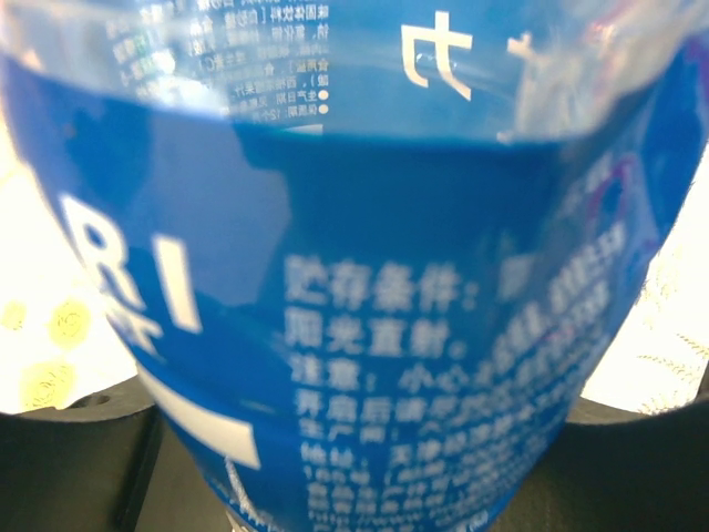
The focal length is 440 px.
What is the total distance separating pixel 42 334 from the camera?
0.884 ft

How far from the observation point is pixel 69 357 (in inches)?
10.42

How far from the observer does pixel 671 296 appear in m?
0.26

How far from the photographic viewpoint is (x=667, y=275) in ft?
0.88

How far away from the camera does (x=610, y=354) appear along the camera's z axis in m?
0.26

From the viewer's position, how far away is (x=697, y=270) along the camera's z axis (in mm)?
268

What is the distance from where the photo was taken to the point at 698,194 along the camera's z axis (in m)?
0.28

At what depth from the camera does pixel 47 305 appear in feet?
0.90

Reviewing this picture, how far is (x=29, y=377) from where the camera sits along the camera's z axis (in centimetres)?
26.2
